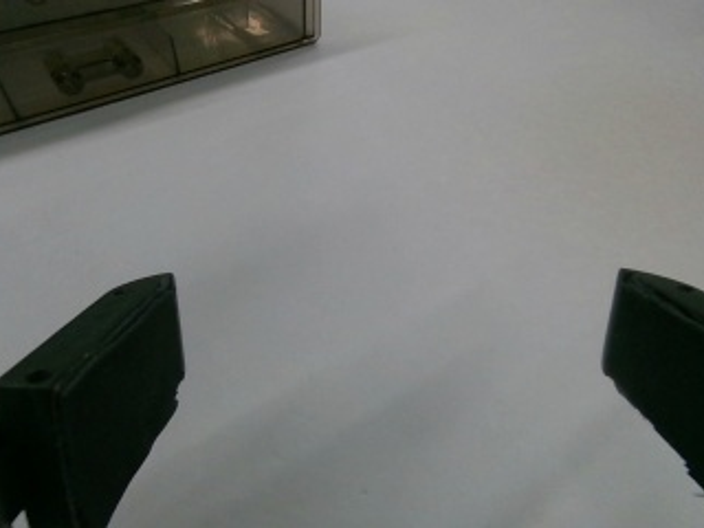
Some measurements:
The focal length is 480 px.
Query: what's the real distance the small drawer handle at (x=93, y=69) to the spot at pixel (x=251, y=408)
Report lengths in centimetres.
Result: Around 16.3 centimetres.
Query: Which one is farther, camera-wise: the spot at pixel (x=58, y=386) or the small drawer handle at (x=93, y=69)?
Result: The small drawer handle at (x=93, y=69).
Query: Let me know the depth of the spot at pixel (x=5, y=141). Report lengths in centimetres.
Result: 19.3 centimetres, roughly.
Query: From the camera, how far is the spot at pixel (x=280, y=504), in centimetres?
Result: That's 11.4 centimetres.
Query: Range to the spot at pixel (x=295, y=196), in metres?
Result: The spot at pixel (x=295, y=196) sits about 0.185 metres away.
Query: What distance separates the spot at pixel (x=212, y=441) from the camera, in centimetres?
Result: The depth is 12.3 centimetres.
